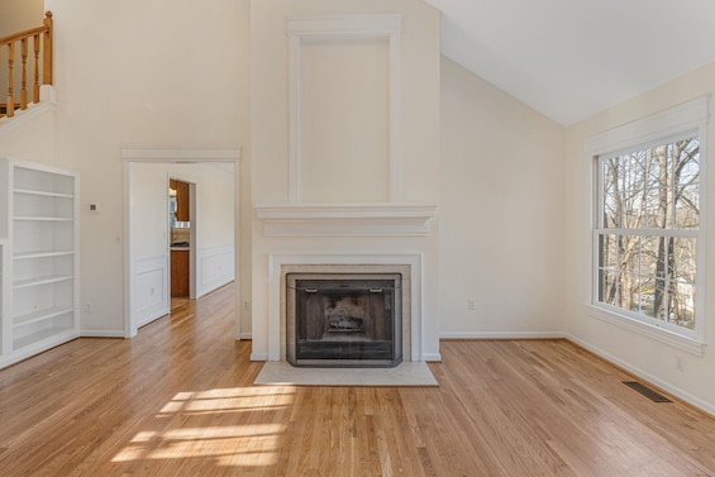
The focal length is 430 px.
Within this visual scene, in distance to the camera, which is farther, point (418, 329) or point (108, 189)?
point (108, 189)

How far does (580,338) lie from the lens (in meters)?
4.69

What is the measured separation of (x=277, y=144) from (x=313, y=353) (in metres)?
1.98

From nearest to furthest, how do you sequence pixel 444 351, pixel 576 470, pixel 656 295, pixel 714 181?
1. pixel 576 470
2. pixel 714 181
3. pixel 656 295
4. pixel 444 351

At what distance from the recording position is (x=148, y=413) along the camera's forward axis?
2.94 m

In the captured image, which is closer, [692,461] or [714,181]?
[692,461]

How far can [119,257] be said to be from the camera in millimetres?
4927

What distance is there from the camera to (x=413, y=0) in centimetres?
398

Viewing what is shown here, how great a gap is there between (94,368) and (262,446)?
7.34ft

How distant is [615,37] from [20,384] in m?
5.34

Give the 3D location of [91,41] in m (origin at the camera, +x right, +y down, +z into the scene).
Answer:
(-3.08, -2.29, 4.83)

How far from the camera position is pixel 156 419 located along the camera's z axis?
2848 millimetres

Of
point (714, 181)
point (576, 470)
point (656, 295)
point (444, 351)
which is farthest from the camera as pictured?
point (444, 351)

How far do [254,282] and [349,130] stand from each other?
5.58 feet

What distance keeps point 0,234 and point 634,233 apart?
5781mm

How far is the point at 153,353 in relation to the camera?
14.1ft

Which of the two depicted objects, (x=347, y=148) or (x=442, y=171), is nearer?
(x=347, y=148)

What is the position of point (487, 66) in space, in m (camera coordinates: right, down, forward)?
(1.38, -1.83, 4.56)

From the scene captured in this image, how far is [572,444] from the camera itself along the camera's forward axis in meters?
2.60

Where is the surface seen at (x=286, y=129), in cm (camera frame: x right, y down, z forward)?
(-67, -103, 401)

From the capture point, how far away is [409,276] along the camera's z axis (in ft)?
13.3

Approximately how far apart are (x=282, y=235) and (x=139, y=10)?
128 inches

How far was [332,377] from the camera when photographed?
143 inches
